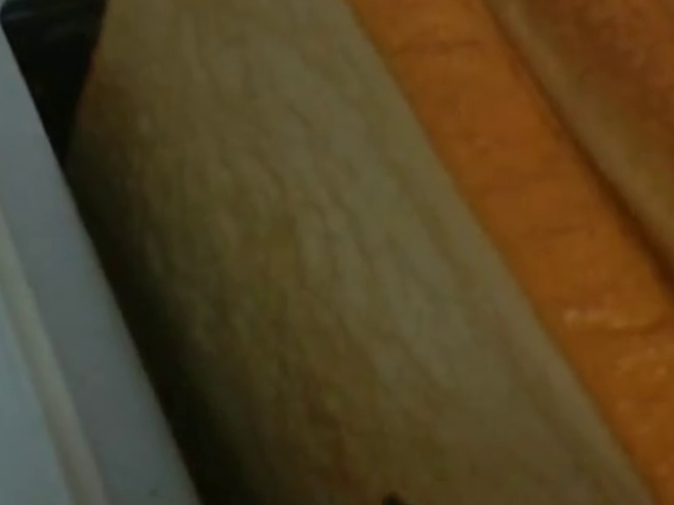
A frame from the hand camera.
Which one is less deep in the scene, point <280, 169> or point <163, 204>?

Point <280, 169>.

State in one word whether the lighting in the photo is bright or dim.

Dim

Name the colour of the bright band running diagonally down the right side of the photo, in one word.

Orange

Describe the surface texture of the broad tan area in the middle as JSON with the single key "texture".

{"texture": "wrinkled"}

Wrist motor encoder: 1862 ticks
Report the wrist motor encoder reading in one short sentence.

The wrist motor encoder reads 1862 ticks.

